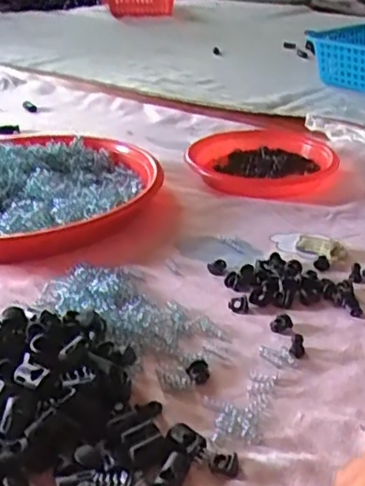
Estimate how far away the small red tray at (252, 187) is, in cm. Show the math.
Opposite edges: (186, 162), (339, 162)
True size ≈ 17.6 cm
Apparent size = 339 − 186 = 153 px
Focal length ≈ 590 px
Distance = focal length × true size / apparent size = 590 × 17.6 / 153 = 67.9 cm
